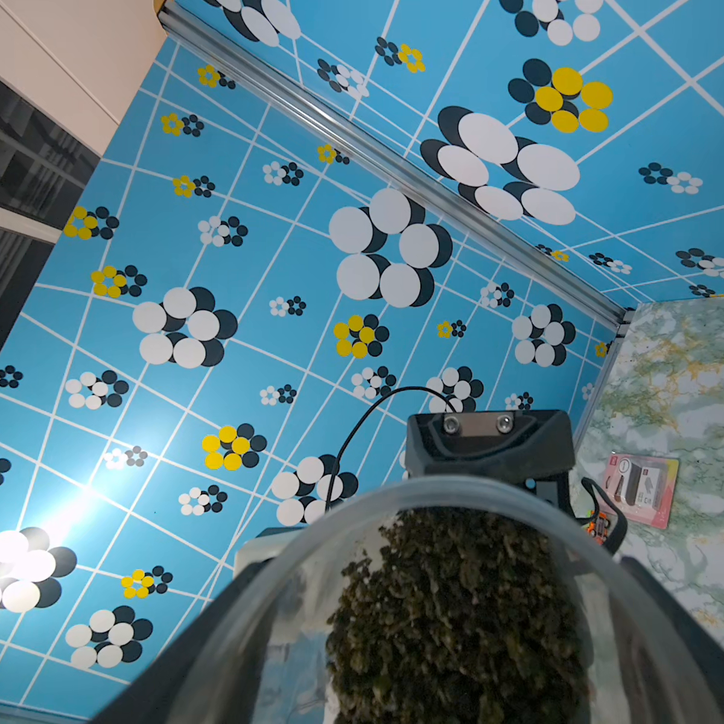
Q: fingertips to the tea leaves at (447,627), full move in tool frame pls
A: The hand-frame displacement from the fingertips to the tea leaves at (447,627) is 0.5 cm right, 0.5 cm down and 0.6 cm back.
